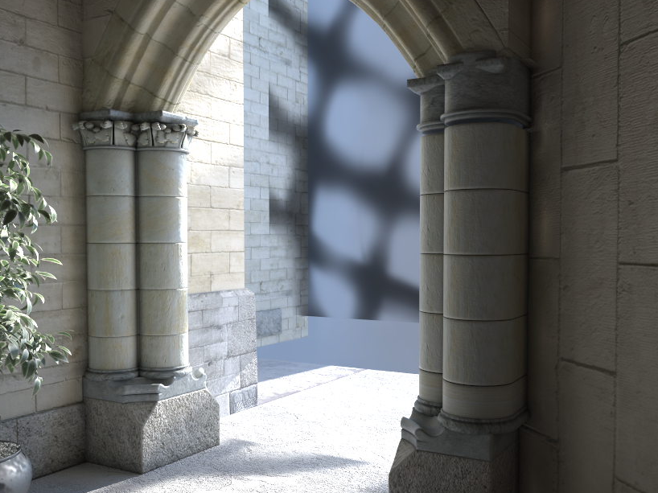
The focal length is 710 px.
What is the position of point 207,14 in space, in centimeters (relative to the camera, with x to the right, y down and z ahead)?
(-56, -108, 336)

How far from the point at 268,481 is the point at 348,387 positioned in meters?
2.15

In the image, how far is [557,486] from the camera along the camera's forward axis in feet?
8.33

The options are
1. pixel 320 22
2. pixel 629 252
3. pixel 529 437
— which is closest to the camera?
pixel 629 252

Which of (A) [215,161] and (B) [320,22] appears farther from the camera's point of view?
(B) [320,22]

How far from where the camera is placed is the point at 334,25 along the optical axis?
498 centimetres

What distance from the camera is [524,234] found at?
268 cm

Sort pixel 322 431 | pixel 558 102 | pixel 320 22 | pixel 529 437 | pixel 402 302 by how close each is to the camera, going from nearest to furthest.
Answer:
1. pixel 558 102
2. pixel 529 437
3. pixel 322 431
4. pixel 402 302
5. pixel 320 22

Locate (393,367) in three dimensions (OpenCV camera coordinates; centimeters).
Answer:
(86, 161, 943)

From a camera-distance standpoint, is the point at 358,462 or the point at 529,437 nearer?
the point at 529,437

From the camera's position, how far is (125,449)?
339 centimetres

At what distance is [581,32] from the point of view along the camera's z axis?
243 cm

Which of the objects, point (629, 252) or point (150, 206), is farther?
point (150, 206)

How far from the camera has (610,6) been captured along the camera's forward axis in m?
2.28

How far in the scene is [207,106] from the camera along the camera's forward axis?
4.37m

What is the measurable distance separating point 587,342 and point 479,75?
986 millimetres

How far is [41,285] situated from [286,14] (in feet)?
9.21

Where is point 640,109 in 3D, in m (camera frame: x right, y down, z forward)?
(0.93, -0.41, 2.14)

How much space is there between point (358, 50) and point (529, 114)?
2.38m

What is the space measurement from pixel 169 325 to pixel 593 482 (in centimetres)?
210

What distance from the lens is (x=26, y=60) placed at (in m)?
3.27

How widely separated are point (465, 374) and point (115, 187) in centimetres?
194

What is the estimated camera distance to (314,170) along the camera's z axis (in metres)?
5.07
